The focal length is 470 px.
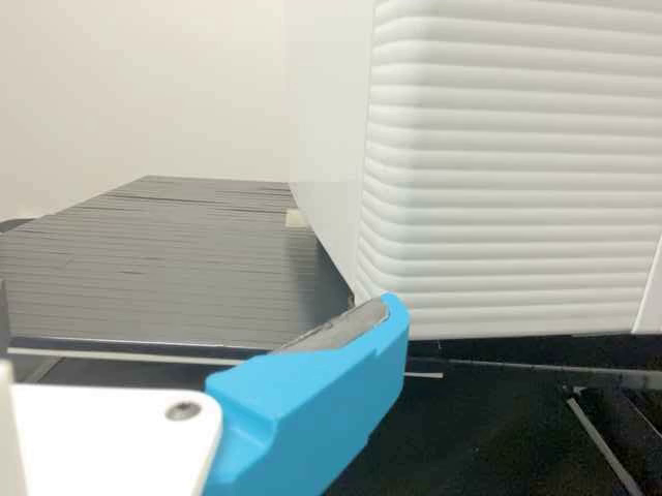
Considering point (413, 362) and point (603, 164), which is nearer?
point (603, 164)

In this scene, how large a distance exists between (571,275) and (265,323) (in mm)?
184

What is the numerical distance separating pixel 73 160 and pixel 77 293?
1.896 ft

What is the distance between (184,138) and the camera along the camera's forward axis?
31.79 inches

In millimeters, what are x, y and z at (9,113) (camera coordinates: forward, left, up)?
(794, 546, 229)

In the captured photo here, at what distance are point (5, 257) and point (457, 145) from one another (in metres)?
0.41

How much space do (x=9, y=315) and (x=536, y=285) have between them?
317 millimetres

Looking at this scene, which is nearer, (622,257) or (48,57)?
(622,257)

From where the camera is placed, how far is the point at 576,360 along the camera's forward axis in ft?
0.90

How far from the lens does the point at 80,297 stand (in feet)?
1.10

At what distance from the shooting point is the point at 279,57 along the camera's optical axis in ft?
2.51

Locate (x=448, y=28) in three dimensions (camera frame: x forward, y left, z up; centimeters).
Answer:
(15.4, -3.9, 7.2)

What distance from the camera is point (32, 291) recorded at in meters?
0.34

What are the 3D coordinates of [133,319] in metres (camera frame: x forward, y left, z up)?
(0.304, 0.128, -0.047)

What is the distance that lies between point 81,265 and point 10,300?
0.252 ft

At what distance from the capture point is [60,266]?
1.302ft

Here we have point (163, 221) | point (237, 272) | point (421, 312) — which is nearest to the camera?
point (421, 312)

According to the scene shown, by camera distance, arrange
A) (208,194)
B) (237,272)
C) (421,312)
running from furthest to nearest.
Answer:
(208,194) > (237,272) > (421,312)

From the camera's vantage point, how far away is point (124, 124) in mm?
801

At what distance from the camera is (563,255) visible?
19.2cm

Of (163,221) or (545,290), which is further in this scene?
(163,221)

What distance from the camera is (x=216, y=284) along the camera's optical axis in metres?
0.37

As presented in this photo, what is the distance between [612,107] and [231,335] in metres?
0.23
